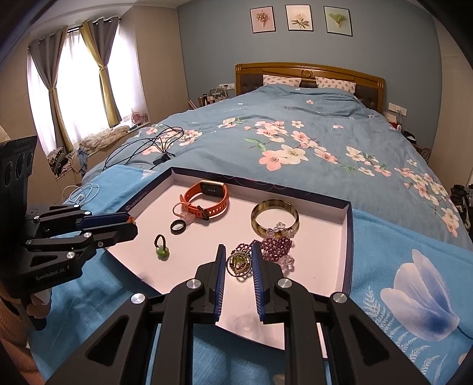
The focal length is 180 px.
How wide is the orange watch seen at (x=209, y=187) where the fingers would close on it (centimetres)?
6.5 centimetres.
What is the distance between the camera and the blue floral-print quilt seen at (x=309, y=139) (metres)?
0.650 metres.
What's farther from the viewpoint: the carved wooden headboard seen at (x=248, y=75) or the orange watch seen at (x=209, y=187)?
The carved wooden headboard.
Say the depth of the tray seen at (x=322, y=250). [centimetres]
18.9 centimetres.
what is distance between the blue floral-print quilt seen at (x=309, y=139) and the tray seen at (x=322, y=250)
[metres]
0.587 metres.
